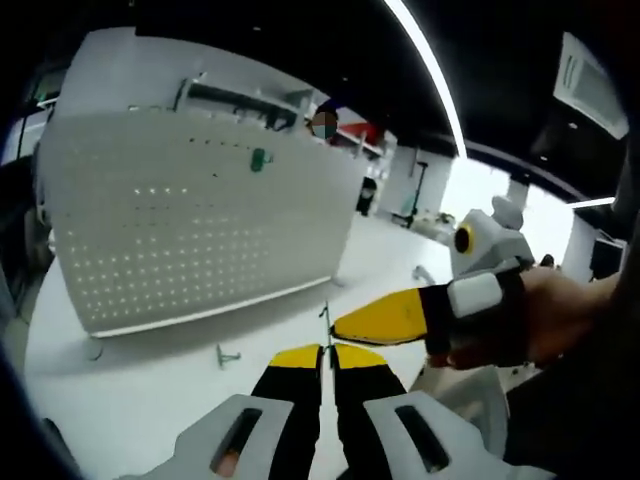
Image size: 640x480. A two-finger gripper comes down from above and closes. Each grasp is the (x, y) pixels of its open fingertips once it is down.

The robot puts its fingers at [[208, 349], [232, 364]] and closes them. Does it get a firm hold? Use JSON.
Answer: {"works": true}

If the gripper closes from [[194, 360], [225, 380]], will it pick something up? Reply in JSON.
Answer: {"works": false, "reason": "misses"}

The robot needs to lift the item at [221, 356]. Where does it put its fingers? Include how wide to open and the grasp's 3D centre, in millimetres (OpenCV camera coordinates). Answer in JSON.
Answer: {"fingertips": [[211, 357], [233, 356]], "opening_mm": 41, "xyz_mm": [-172, 193, 299]}

